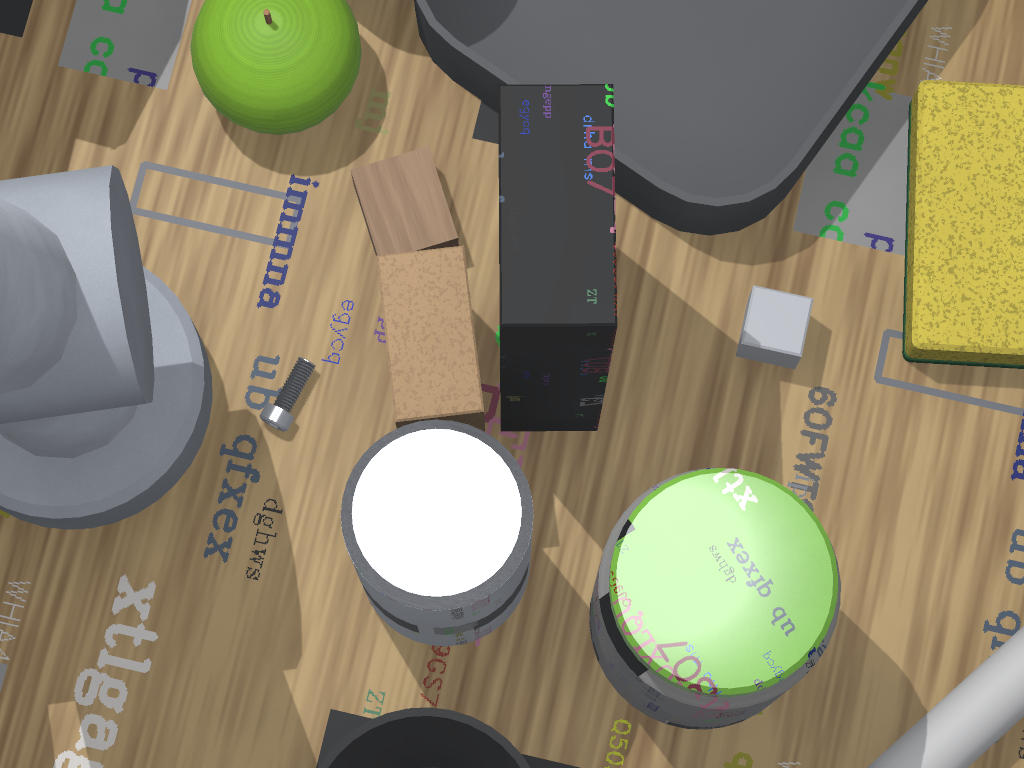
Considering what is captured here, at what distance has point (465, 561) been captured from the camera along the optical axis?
0.833 m

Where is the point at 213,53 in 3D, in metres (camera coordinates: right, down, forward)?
(-0.115, -0.127, 0.944)

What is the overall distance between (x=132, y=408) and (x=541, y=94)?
0.218 m

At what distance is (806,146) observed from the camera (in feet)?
3.112

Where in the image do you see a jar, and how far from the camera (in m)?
(713, 597), 0.833 m

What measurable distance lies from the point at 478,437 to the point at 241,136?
0.704 ft

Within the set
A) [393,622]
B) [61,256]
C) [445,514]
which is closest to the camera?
[61,256]

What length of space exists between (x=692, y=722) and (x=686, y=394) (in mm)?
137

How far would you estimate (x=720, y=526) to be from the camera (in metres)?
0.838

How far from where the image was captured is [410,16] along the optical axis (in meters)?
1.003

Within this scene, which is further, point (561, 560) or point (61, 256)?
point (561, 560)

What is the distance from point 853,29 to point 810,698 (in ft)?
0.893

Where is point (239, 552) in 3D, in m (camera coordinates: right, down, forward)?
(-0.106, 0.066, 0.956)

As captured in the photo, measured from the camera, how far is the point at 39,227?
0.750 meters

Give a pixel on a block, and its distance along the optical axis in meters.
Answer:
(404, 204), 0.965 meters

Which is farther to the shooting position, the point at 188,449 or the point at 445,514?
the point at 188,449

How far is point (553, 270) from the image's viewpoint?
2.618 ft

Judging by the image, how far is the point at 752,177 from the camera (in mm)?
986

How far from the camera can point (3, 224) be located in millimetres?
673
